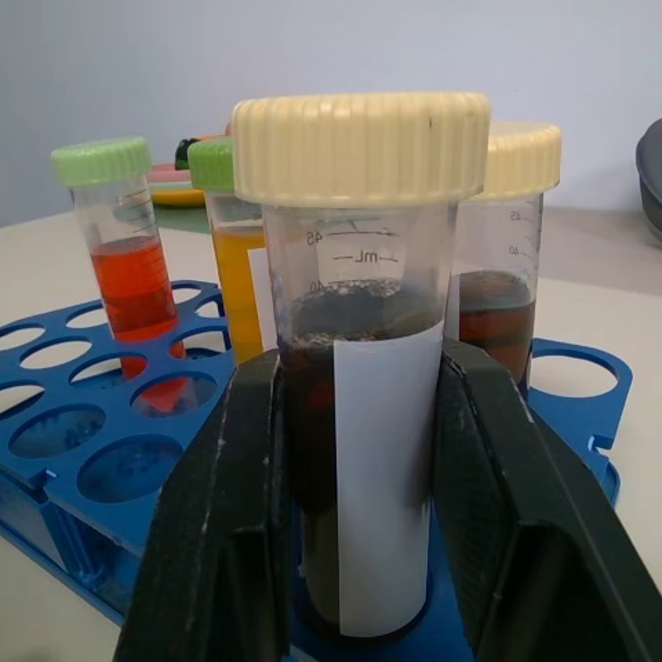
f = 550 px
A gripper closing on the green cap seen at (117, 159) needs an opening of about 16 mm.
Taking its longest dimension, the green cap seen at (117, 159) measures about 34 mm.
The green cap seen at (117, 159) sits 200 mm from the camera.
